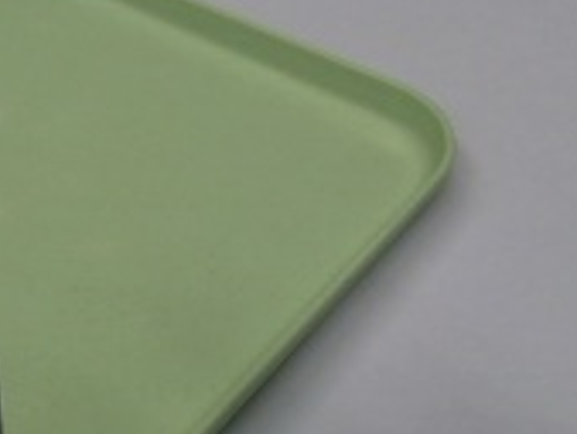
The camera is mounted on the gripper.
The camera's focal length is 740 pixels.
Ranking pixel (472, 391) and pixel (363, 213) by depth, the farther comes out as pixel (363, 213).
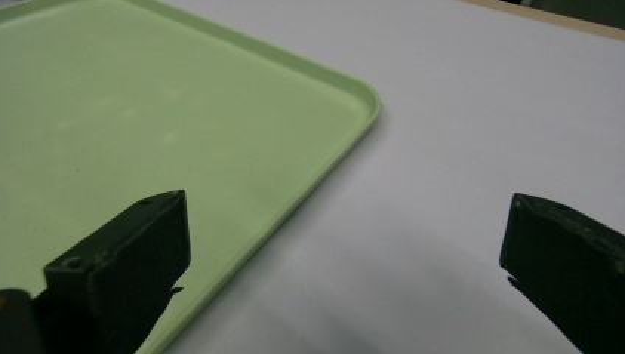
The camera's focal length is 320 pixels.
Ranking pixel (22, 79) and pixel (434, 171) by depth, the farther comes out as pixel (22, 79).
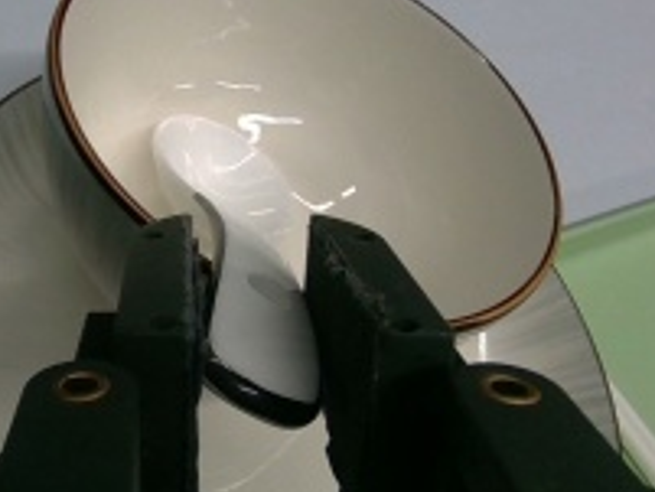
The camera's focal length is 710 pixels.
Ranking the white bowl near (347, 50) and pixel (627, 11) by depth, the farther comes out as pixel (627, 11).
